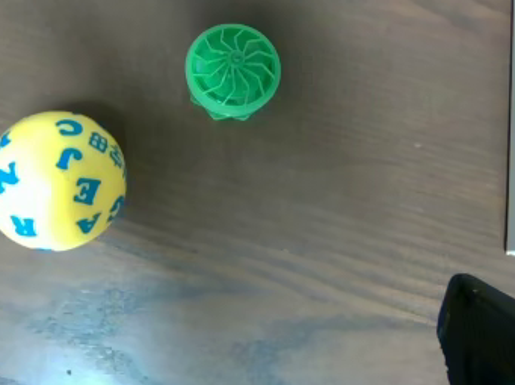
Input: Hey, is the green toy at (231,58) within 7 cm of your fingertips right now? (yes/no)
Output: No.
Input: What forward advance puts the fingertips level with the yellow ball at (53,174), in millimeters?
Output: 105 mm in the pointing direction.
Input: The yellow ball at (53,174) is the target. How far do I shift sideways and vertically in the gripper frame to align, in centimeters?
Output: Move 6.1 cm to the left and 3.6 cm down.
